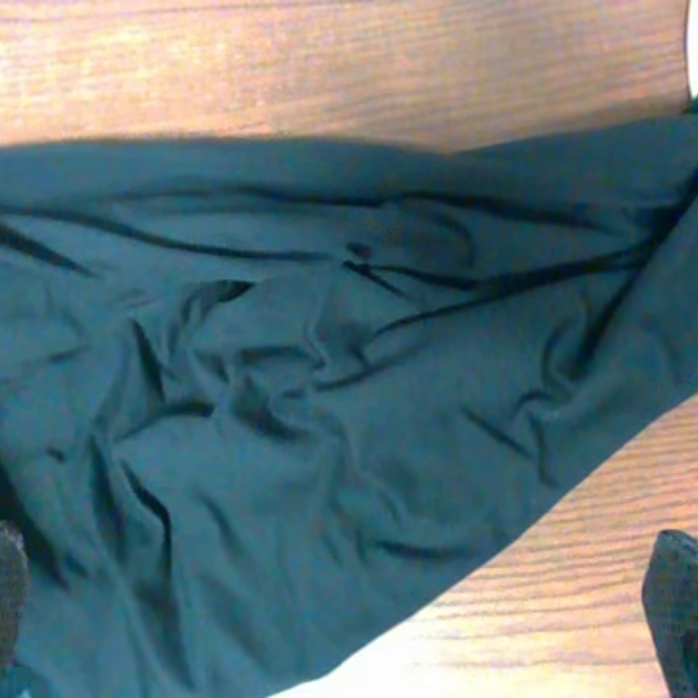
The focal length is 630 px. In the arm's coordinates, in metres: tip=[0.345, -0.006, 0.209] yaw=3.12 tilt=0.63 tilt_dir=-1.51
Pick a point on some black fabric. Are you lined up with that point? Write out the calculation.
Black fabric: at (266, 361)
Where the gripper would land if lowered vertically: (362, 504)
Offset right in the picture ≈ -0.050 m
Offset up in the picture ≈ 0.071 m
Picture right, in the arm's axes = (cos(yaw), sin(yaw)) = (cos(3.12), sin(3.12)) = (-1.000, 0.022)
Picture up, in the arm's axes = (-sin(yaw), cos(yaw)) = (-0.022, -1.000)
Move = offset right × picture right + offset up × picture up = -0.050 × (-1.000, 0.022) + 0.071 × (-0.022, -1.000) = (0.048, -0.072) m
Target = tip + move = (0.345, -0.006) + (0.048, -0.072) = (0.393, -0.078) m
Distance to move = √(0.048² + (-0.072)²) = 0.087 m
Lined up (within 0.02 m)? 0.087 ≥ 0.02, so no
